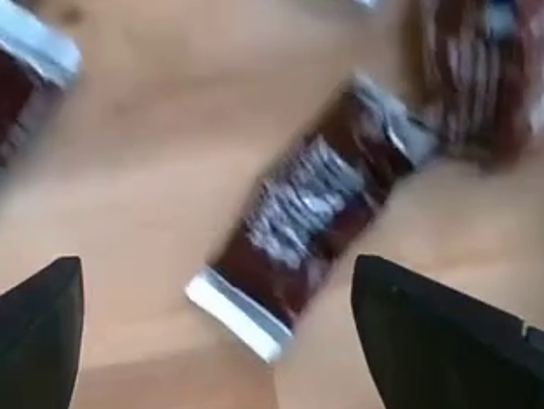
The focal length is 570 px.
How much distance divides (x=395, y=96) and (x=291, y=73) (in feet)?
0.090

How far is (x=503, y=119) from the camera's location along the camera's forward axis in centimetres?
13.3

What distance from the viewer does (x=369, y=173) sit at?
5.86 inches

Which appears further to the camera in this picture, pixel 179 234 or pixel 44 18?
pixel 179 234

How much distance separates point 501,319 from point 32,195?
112mm

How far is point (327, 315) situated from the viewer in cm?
16.9

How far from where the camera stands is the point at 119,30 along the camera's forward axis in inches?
5.16

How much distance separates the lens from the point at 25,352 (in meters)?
0.069

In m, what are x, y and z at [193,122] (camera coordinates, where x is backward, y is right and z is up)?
(-0.142, -0.020, 0.021)

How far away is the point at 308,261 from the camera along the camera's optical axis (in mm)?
156

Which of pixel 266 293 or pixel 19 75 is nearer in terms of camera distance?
pixel 19 75

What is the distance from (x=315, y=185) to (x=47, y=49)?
7.5 cm

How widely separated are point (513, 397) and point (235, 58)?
0.097 m

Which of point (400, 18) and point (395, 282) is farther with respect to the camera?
point (400, 18)

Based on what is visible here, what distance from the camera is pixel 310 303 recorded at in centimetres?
16.1

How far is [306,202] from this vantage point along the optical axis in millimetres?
150

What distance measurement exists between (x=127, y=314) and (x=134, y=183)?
40 millimetres

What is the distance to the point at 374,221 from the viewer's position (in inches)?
6.10

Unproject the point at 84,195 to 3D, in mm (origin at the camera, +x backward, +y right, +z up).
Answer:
(-144, -50, 2)

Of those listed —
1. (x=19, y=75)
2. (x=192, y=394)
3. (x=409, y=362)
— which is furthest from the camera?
(x=192, y=394)

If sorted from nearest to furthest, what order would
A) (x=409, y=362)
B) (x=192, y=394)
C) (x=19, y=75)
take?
(x=409, y=362) < (x=19, y=75) < (x=192, y=394)

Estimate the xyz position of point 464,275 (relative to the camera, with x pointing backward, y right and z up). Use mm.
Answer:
(-171, 53, -20)

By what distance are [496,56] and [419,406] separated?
0.251 feet
